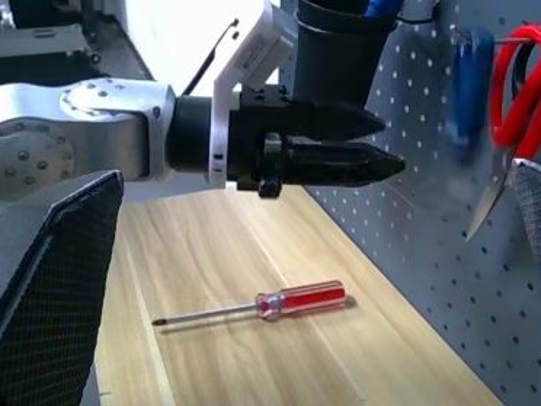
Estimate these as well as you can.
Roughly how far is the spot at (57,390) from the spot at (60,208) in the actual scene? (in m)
About 0.023 m

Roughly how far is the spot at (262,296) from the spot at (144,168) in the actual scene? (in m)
About 0.244 m

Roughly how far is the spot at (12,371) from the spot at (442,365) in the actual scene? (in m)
About 0.470 m

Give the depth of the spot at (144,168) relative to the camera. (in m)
About 0.335 m

